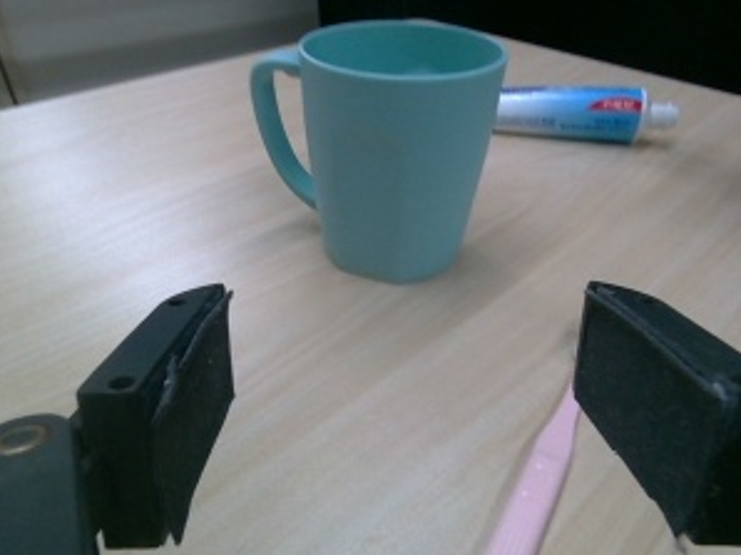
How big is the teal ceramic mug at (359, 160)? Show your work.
Actual span ≈ 11.9 cm
Edge pixels: (339, 264), (388, 19)
Apparent span = sqrt((388 - 339)^2 + (264 - 19)^2) = 250 px
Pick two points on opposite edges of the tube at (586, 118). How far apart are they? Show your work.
Actual span ≈ 3.5 cm
Edge pixels: (586, 88), (586, 138)
Apparent span = 138 - 88 = 50 px
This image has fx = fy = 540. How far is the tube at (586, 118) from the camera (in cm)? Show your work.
Distance = focal length * actual span / apparent span = 540 * 3.5 / 50 = 37.8 cm
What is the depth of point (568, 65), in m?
0.536
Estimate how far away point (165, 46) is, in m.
1.457
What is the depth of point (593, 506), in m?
0.172
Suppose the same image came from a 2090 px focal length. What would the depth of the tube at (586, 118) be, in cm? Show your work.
Distance = focal length * actual span / apparent span = 2090 * 3.5 / 50 = 146.3 cm
